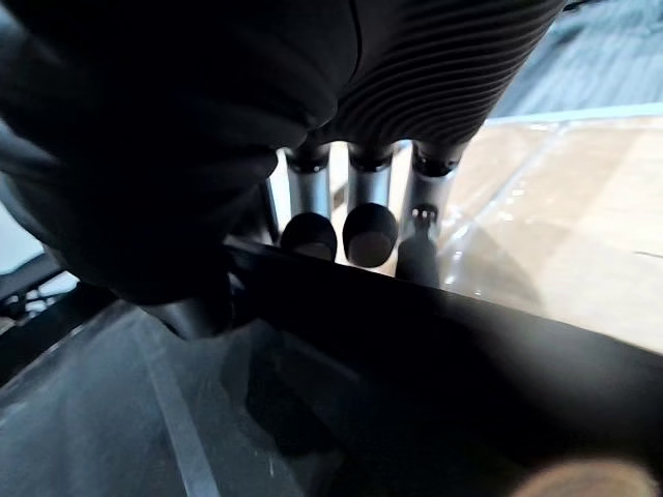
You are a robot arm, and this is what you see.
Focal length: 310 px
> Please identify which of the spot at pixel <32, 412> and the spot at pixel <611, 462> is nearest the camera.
The closer one is the spot at pixel <611, 462>.
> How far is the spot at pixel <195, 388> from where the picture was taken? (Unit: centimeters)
I'd estimate 11.9 cm.
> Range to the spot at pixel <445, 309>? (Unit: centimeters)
About 6.2 cm.
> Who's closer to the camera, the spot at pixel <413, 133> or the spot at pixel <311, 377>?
The spot at pixel <413, 133> is in front.
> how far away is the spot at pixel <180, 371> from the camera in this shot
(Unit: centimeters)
I'd estimate 12.9 cm.
